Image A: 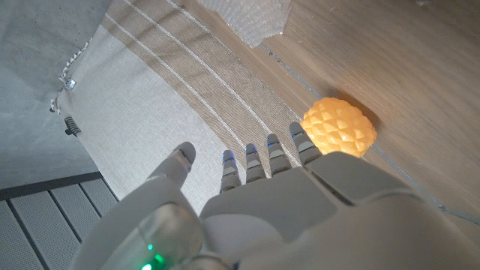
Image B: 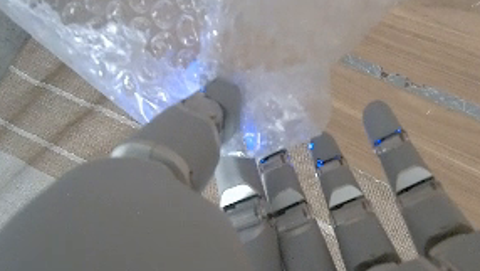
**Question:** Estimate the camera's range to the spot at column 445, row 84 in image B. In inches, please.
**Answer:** Roughly 11.9 inches from the viewpoint.

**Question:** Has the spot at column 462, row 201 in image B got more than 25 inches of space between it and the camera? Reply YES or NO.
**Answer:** NO

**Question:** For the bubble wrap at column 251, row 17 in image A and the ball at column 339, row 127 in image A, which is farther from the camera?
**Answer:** The bubble wrap is the more distant one.

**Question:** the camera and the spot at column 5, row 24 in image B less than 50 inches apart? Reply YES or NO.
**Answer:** YES

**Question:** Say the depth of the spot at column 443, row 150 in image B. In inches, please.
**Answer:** The spot at column 443, row 150 in image B sits about 15.0 inches away.

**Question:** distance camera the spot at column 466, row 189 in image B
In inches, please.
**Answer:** It's roughly 16.3 inches from the lens.

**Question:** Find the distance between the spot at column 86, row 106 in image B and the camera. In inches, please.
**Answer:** About 33.7 inches.

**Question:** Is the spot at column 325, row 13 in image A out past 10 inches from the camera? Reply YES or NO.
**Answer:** NO

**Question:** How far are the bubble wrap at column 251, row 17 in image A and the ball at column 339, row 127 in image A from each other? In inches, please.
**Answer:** The distance is about 8.7 inches.

